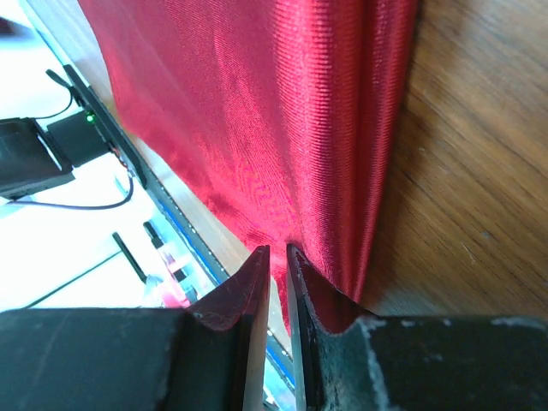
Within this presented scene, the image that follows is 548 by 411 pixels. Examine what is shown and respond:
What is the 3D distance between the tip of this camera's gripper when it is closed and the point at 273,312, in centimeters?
13.3

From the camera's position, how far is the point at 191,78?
0.455 ft

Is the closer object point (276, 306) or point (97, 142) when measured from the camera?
point (276, 306)

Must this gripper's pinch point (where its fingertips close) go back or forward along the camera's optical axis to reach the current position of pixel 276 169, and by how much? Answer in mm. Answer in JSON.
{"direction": "back", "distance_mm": 31}

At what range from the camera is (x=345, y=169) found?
0.262ft

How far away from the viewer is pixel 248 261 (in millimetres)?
122

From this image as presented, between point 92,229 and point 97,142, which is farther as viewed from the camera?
point 92,229

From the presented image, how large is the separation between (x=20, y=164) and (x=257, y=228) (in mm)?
363

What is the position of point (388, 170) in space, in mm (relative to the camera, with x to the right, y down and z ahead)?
(25, -9, 77)

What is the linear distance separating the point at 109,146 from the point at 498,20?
49.5 centimetres

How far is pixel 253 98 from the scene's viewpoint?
10.4 cm

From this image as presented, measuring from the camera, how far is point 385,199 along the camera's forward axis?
3.27 inches

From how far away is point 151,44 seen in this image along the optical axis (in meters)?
0.16

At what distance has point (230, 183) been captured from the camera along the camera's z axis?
0.17 meters

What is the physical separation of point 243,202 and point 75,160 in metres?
0.37

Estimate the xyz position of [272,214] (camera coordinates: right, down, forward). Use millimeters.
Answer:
(-3, 2, 144)

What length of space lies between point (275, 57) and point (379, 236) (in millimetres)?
54

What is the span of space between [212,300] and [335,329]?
35 millimetres

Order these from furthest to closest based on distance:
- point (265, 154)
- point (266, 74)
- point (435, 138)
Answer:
point (265, 154), point (266, 74), point (435, 138)

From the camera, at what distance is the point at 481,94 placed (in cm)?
5.2

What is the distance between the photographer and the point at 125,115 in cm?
25.3

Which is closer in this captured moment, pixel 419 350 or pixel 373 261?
pixel 419 350

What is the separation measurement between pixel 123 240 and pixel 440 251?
2.80 meters

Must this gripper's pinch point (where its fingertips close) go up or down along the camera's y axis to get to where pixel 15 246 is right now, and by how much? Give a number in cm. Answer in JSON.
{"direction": "down", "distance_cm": 22.1}

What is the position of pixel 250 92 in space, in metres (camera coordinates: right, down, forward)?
(-0.009, -0.036, 0.103)

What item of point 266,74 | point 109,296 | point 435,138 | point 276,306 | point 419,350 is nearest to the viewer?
point 419,350

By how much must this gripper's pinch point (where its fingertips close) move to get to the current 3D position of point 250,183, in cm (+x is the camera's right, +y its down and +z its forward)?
(-1.2, -3.0, -0.3)
